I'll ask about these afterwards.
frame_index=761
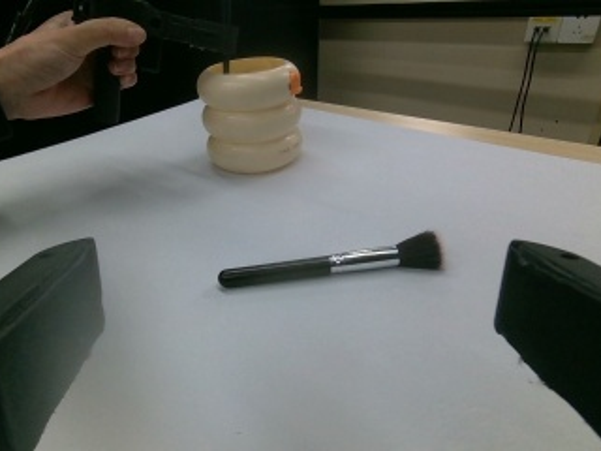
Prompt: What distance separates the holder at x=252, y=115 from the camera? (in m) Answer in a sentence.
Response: The camera is 0.380 m from the holder at x=252, y=115.

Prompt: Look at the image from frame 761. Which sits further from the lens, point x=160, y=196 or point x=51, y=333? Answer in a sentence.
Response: I'd go with point x=160, y=196.

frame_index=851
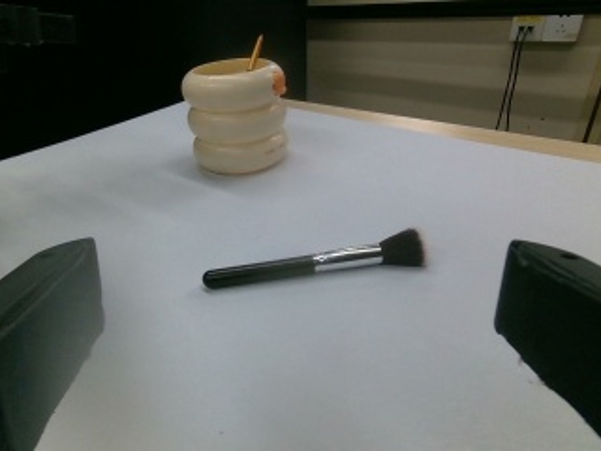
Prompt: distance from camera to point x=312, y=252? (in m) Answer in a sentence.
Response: It's about 0.295 m away.

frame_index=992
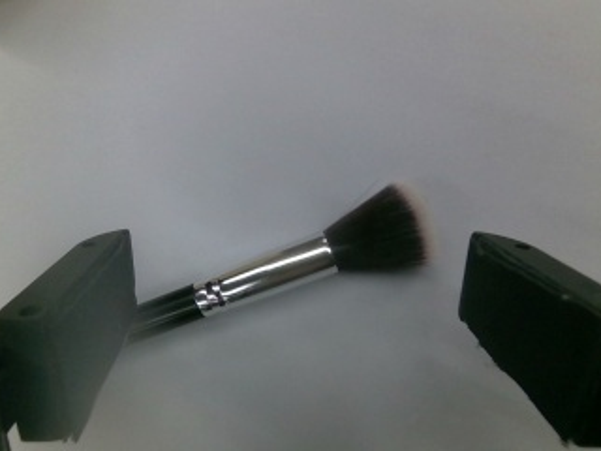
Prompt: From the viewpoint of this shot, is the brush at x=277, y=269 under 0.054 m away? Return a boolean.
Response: false

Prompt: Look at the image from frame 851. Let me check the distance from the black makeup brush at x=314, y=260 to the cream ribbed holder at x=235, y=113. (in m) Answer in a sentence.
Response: The distance is about 0.180 m.

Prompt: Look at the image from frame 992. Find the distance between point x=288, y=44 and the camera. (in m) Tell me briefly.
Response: Looks like 0.151 m.

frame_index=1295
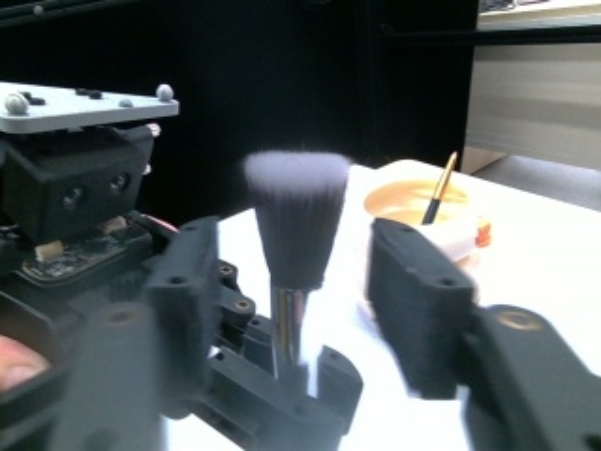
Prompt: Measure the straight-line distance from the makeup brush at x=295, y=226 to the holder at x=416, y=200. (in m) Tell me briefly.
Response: Roughly 0.294 m.

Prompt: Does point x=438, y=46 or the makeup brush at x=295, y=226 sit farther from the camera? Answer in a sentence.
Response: It's point x=438, y=46.

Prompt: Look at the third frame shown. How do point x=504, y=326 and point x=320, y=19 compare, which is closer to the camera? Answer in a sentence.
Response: Point x=504, y=326 is nearer the lens.

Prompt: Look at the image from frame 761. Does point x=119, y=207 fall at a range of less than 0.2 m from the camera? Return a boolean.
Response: false

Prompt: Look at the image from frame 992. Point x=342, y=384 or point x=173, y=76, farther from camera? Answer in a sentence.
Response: That's point x=173, y=76.

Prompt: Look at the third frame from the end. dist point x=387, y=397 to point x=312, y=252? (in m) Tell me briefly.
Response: Roughly 0.121 m.

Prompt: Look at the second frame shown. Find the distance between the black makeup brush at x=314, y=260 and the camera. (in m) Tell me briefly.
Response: Around 0.271 m.

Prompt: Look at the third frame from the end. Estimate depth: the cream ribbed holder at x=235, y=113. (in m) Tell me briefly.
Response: Roughly 0.378 m from the viewpoint.

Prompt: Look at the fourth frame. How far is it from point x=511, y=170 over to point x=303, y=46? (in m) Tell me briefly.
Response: About 1.334 m, straight-line.

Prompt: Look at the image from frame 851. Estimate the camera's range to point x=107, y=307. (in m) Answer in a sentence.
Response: I'd say 0.254 m.

